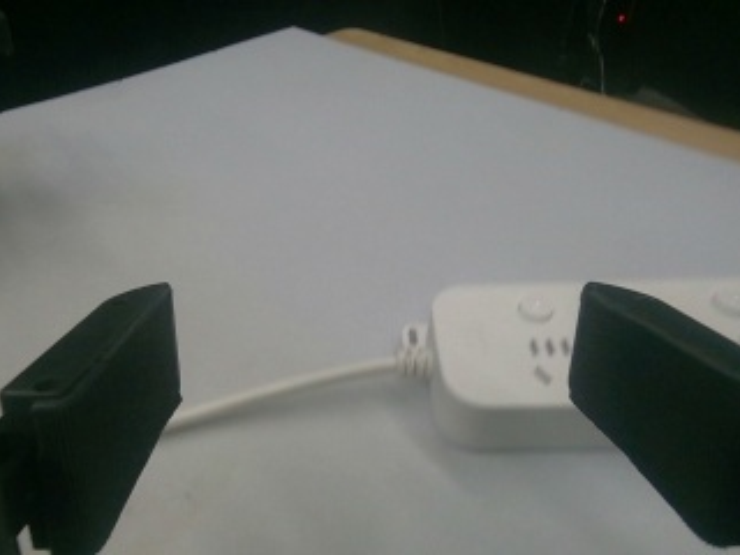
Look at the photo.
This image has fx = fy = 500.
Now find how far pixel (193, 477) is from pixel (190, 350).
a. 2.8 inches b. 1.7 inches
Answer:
a. 2.8 inches
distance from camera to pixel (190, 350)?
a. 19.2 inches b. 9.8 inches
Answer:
b. 9.8 inches
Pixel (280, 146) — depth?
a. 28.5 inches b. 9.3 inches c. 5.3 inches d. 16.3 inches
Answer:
d. 16.3 inches
